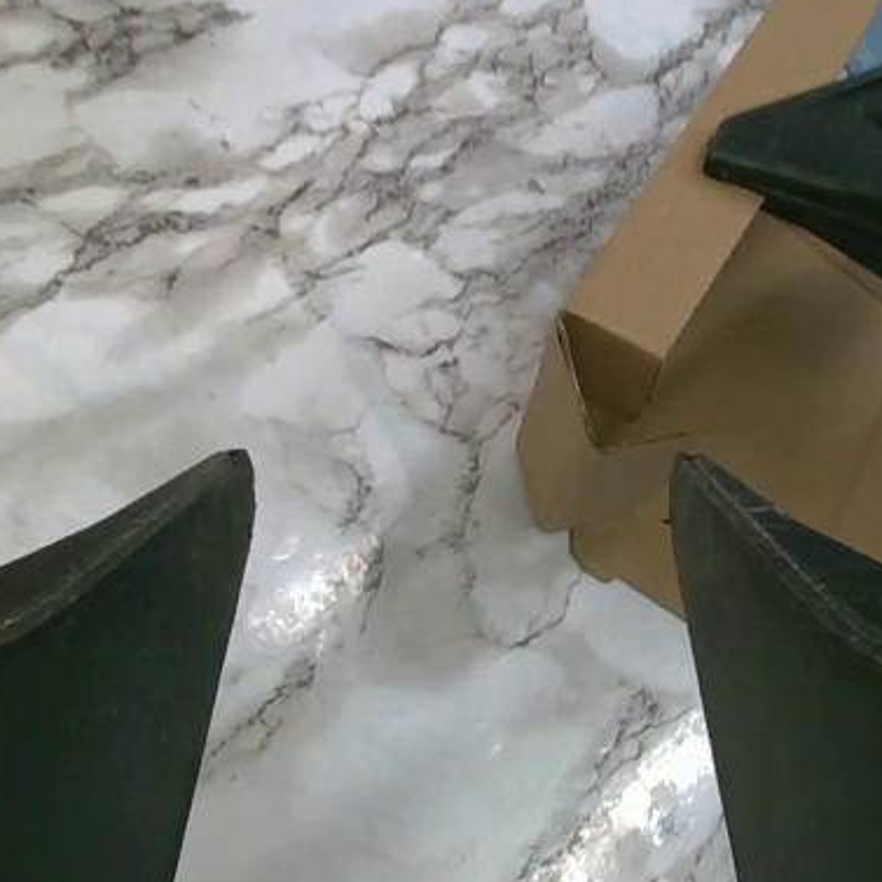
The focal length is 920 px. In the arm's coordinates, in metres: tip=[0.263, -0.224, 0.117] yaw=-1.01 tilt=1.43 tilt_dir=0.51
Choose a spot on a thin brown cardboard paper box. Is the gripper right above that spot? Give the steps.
Thin brown cardboard paper box: pixel (717, 335)
Going straight down, the gripper lands at: (337, 634)
Error right in the image: about 0.119 m
Error up in the image: about 0.109 m
Image right, in the arm's axes = (cos(yaw), sin(yaw)) = (cos(-1.01), sin(-1.01)) = (0.532, -0.847)
Image up, in the arm's axes = (-sin(yaw), cos(yaw)) = (0.847, 0.532)
Move = error right * image right + error up * image up = 0.119 * (0.532, -0.847) + 0.109 * (0.847, 0.532) = (0.156, -0.043) m
Target = tip + move = (0.263, -0.224) + (0.156, -0.043) = (0.419, -0.267) m
Distance to move = sqrt(0.156^2 + (-0.043)^2) = 0.162 m
Lined up (within 0.02 m)? 0.162 >= 0.02, so no
